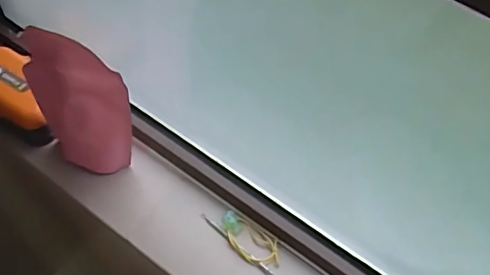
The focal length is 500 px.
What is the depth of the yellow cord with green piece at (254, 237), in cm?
54.4
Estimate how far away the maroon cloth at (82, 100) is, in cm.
51.5
